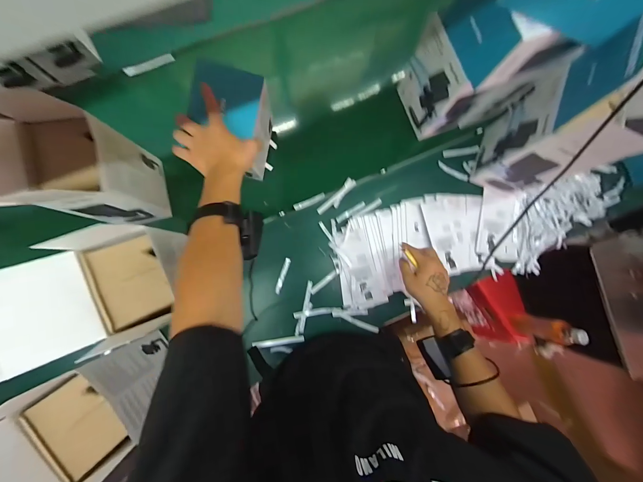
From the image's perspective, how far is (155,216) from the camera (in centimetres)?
66.1

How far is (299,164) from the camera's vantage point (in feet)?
4.13

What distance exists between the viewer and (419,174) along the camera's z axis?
2.305 ft

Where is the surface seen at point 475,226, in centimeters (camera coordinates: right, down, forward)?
(39.2, -3.8, 69.2)

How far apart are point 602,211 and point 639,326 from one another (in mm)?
303

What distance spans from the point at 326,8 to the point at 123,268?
57.90 inches

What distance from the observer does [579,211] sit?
693mm

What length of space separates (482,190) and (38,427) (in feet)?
3.23

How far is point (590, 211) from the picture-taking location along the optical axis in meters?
0.69

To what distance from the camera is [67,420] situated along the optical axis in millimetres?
431

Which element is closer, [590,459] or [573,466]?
[573,466]

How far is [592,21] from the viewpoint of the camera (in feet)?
1.11

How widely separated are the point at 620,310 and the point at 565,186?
1.138 ft

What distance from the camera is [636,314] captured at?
2.179ft

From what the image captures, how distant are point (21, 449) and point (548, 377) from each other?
1.75 m

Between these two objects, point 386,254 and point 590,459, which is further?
point 590,459

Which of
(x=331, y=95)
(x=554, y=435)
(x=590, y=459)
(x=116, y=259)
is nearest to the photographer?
(x=554, y=435)

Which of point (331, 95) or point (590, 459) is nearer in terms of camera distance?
point (590, 459)

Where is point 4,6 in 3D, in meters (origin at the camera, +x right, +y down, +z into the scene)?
(-0.126, -0.094, 0.109)

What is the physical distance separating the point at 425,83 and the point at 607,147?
0.35 metres

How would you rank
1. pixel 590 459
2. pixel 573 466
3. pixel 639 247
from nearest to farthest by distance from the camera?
pixel 573 466 → pixel 639 247 → pixel 590 459

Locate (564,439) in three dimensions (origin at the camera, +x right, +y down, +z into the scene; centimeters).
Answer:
(30.1, 24.6, 33.7)

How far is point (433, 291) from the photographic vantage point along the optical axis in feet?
1.65
